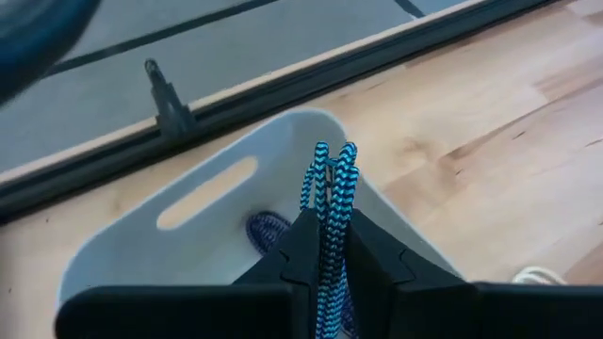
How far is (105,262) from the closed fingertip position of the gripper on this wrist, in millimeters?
119

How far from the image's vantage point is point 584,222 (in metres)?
0.20

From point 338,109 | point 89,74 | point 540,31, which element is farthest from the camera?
point 89,74

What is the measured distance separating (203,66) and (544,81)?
56.23 inches

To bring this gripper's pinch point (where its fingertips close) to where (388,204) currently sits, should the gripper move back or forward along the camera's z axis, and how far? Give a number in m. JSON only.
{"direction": "forward", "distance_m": 0.073}

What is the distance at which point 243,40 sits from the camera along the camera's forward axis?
1.53 metres

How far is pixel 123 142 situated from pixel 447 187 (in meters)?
0.24

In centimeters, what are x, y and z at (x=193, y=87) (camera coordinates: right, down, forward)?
(-49.9, -38.7, 138.2)

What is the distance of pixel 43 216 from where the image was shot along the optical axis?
215 mm

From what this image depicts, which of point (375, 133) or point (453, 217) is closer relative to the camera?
point (453, 217)

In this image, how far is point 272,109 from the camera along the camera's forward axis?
0.25 m

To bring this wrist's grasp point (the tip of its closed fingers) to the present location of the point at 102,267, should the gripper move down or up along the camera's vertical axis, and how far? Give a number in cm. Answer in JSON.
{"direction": "down", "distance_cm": 2.8}

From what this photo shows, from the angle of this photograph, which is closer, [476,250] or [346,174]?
[346,174]

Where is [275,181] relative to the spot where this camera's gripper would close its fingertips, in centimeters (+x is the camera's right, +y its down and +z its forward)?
(-2.8, -1.3, 8.6)

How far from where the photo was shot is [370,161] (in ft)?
0.76

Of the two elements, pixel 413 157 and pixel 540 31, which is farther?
pixel 540 31

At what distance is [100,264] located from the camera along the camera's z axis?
149 mm

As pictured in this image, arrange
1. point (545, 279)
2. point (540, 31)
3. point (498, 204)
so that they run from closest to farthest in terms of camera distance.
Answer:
point (545, 279) → point (498, 204) → point (540, 31)

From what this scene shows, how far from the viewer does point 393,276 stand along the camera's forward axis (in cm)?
6.1

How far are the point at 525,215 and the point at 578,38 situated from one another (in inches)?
8.33

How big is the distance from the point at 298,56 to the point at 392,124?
1327 mm

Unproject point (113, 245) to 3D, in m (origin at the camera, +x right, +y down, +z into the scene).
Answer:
(-0.094, 0.036, 0.150)

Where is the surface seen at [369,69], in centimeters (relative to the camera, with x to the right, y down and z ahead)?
(5.9, -9.2, 27.1)

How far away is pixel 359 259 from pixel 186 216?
16.2 centimetres

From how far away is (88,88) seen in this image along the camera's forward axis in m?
1.38

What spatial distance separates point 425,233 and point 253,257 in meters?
0.12

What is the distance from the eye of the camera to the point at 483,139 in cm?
23.9
